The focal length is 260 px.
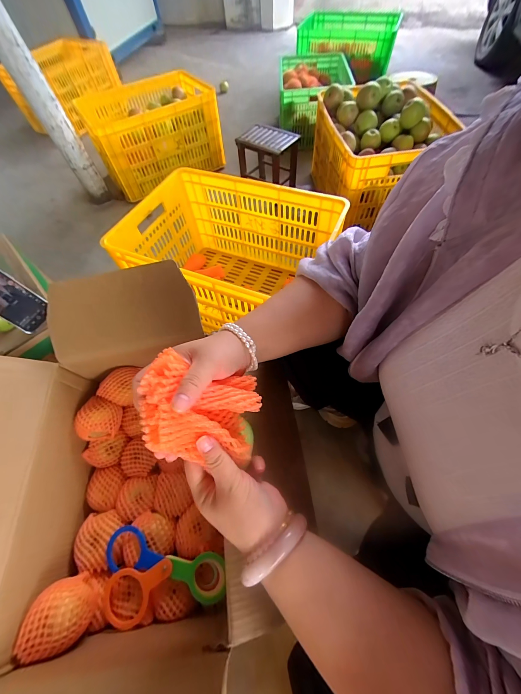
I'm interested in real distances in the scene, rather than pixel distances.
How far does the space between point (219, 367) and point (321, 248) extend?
0.236 meters

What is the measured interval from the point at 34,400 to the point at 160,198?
2.287 ft

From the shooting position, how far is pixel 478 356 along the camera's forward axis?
0.197 metres

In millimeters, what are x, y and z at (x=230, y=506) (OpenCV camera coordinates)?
(-27, 142, 232)

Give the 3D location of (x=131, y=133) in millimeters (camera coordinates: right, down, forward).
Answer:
(-562, -928, 1135)

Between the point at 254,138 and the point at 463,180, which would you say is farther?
the point at 254,138

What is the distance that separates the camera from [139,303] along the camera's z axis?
0.478m

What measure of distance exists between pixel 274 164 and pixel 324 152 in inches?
9.10

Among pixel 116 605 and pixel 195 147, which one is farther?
pixel 195 147

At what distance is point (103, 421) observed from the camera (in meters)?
0.508

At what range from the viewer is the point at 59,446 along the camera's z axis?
48.1 cm

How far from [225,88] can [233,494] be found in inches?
114.85

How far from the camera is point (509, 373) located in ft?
0.586

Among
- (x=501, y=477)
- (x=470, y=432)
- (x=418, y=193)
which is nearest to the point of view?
(x=501, y=477)

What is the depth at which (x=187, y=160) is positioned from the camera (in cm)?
137.6

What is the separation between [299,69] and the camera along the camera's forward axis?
1733mm

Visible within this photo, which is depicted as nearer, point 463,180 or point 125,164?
point 463,180

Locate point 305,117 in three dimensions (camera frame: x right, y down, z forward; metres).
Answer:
(0.267, -1.347, 1.533)

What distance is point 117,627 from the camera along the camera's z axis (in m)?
0.402

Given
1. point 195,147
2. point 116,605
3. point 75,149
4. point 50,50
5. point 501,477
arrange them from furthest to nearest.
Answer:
point 50,50, point 195,147, point 75,149, point 116,605, point 501,477

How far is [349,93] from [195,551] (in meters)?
1.732

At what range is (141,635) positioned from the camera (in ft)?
1.252

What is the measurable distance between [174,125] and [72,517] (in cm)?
150.6
